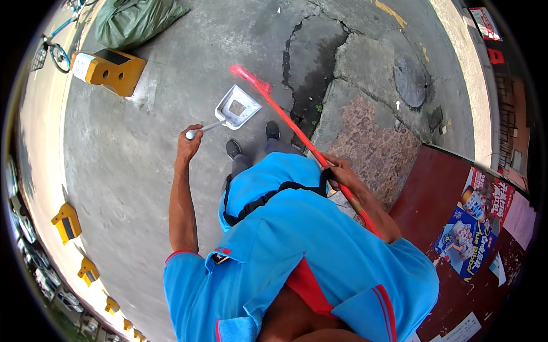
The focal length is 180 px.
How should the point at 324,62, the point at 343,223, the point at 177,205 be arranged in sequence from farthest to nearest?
the point at 324,62
the point at 177,205
the point at 343,223

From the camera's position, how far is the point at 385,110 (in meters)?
1.251

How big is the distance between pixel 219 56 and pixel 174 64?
375 mm

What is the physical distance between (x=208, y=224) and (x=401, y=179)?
193.7cm

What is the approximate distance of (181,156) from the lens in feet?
1.461

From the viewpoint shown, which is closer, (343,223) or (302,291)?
(302,291)

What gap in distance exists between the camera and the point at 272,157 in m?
0.551

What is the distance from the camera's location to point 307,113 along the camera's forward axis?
1.289 metres

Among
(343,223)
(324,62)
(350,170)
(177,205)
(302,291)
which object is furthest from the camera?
(324,62)

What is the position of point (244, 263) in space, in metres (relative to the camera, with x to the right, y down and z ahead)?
(-0.040, 0.135, 0.217)

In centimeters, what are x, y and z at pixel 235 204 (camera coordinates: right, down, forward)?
(-9.8, 9.8, 44.8)

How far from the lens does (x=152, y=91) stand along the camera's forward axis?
3.534 ft

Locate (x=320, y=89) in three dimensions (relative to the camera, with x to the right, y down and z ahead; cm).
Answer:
(36.6, -59.9, 123.0)

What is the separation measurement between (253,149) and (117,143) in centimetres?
130.3

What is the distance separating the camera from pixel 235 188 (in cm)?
50.2

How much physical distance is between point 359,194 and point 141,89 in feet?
5.355

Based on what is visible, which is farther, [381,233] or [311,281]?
[381,233]

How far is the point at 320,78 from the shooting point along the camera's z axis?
1.209 meters

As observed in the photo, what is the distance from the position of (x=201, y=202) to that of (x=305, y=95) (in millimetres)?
1245

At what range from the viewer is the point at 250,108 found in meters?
1.227

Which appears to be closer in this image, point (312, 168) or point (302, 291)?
point (302, 291)

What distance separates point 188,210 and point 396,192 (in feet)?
6.104

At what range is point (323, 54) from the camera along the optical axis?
114.6 centimetres
